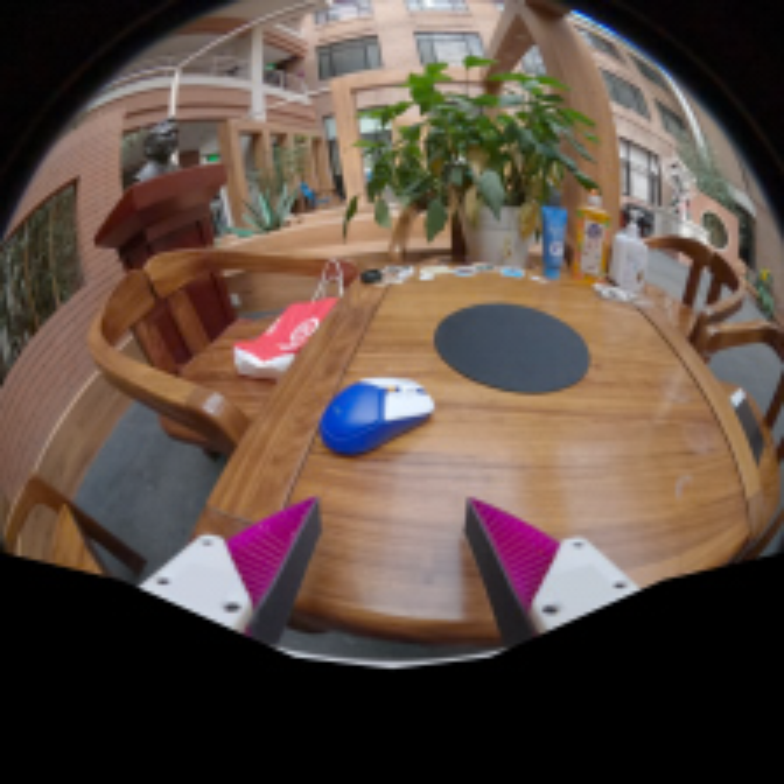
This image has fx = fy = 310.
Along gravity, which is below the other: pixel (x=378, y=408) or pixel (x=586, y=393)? pixel (x=586, y=393)
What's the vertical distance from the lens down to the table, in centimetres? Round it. 21
